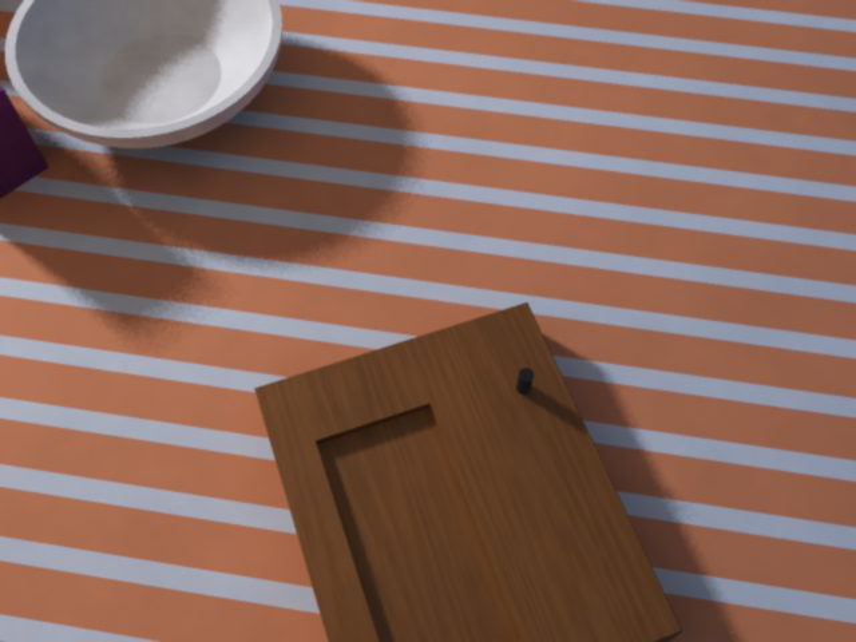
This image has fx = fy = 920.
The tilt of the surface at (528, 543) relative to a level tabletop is 0°.
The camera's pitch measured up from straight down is 29°.
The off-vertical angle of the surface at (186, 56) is 90°.
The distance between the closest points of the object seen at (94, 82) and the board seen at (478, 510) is 5.2 inches.
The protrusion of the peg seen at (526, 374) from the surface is 0.5 inches.
